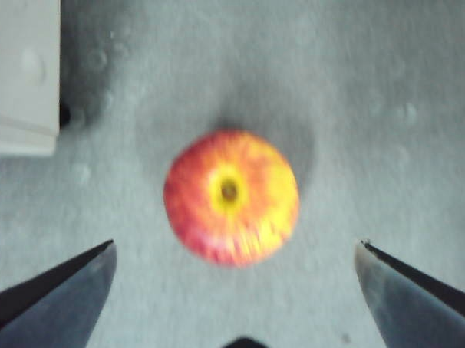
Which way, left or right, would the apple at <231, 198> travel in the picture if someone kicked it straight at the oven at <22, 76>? Left
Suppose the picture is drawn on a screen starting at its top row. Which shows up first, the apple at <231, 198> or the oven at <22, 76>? The oven
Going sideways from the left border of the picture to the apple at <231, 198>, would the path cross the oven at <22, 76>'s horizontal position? Yes
